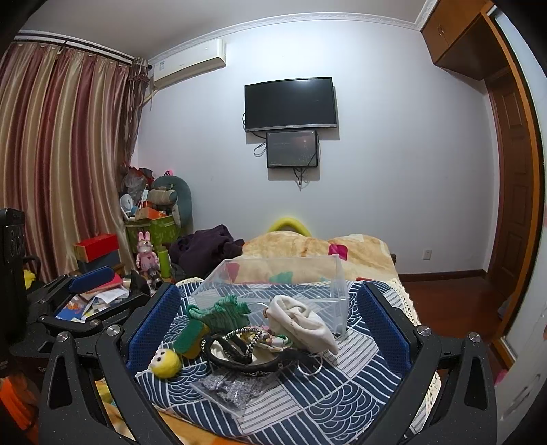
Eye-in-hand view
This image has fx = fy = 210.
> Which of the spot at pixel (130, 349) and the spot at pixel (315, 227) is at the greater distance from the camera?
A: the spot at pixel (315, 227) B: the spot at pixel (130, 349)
A: the spot at pixel (315, 227)
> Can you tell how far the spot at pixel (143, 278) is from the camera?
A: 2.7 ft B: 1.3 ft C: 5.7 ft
A: 2.7 ft
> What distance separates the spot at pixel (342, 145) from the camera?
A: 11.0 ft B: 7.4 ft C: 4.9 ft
C: 4.9 ft
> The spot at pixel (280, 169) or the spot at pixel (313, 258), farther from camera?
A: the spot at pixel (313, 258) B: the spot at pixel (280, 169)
B: the spot at pixel (280, 169)
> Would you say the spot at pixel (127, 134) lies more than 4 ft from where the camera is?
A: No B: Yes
B: Yes
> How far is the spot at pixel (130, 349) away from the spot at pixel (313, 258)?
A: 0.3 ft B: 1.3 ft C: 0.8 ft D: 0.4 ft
B: 1.3 ft
